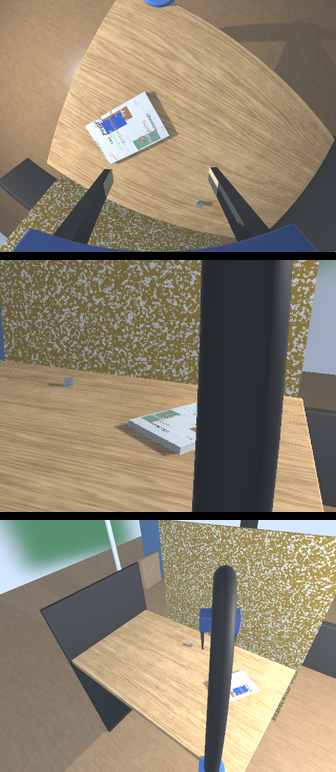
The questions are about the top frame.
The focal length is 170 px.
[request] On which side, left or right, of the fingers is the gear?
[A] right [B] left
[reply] [A] right
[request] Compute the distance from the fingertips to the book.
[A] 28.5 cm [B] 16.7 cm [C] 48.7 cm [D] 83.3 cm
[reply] [A] 28.5 cm
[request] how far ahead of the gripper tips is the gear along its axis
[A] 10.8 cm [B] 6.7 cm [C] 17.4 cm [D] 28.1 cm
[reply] [D] 28.1 cm
